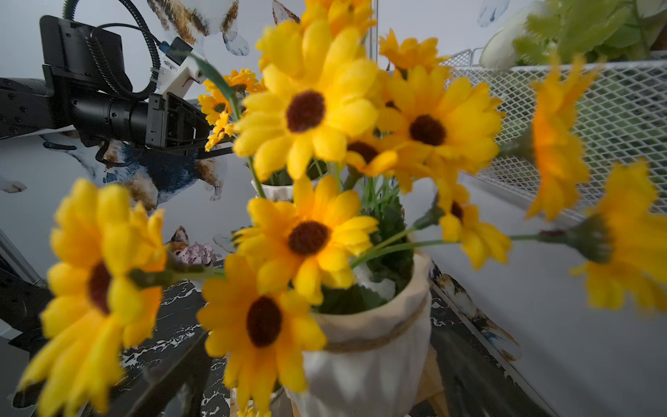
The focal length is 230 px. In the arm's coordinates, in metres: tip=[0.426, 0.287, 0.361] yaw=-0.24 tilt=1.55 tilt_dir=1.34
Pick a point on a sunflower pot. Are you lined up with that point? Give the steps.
Sunflower pot: at (364, 374)
Going straight down, the gripper lands at: (325, 344)
Error right in the picture: about 0.016 m
Error up in the picture: about -0.004 m
Picture right, in the arm's axes = (cos(yaw), sin(yaw)) = (cos(-0.24), sin(-0.24)) = (0.971, -0.238)
Picture up, in the arm's axes = (-sin(yaw), cos(yaw)) = (0.238, 0.971)
Move = error right * picture right + error up * picture up = 0.016 * (0.971, -0.238) + (-0.004) * (0.238, 0.971) = (0.015, -0.008) m
New position = tip + move = (0.426, 0.287) + (0.015, -0.008) = (0.441, 0.279) m
Distance to move = sqrt(0.015^2 + (-0.008)^2) = 0.017 m
Lined up (within 0.02 m)? 0.017 < 0.02, so yes
